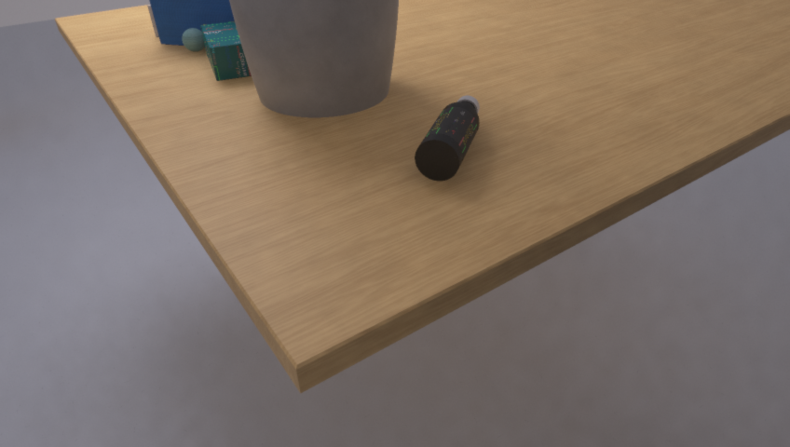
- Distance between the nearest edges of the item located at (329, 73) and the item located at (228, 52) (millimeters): 35
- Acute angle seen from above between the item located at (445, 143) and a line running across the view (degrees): 71
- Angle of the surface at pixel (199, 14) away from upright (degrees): 0
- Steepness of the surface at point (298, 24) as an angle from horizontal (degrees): 86
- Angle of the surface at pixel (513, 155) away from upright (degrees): 90
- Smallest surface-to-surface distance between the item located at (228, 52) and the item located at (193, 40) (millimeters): 17
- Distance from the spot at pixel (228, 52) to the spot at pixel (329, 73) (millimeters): 236
